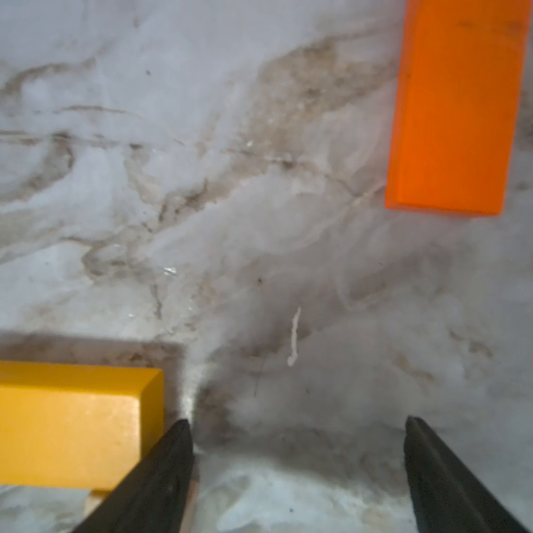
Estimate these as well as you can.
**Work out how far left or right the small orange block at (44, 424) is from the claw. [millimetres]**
72 mm to the left, roughly.

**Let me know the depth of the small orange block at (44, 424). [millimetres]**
Approximately 84 mm.

